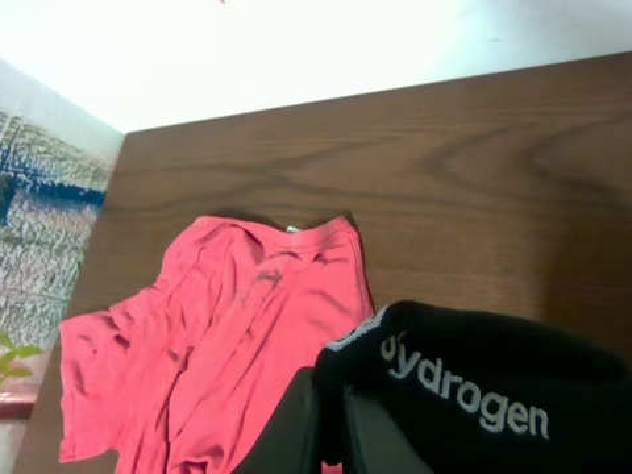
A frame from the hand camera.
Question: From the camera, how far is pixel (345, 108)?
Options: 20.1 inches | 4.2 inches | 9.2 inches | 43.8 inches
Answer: 20.1 inches

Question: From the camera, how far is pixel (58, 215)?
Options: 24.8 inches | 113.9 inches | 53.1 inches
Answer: 24.8 inches

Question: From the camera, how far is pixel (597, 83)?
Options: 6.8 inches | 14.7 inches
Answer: 14.7 inches

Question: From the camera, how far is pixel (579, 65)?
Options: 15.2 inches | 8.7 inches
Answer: 15.2 inches

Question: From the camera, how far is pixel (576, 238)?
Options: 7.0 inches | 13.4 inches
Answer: 13.4 inches

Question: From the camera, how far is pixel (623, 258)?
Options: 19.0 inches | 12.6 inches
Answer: 12.6 inches

